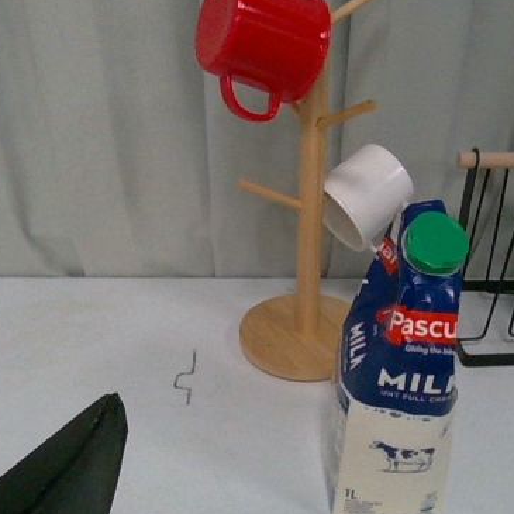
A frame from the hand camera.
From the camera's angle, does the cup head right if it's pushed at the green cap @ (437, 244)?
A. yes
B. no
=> A
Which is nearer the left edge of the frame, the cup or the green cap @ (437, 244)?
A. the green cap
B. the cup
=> B
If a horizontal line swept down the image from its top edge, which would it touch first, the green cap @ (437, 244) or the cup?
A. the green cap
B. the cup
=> B
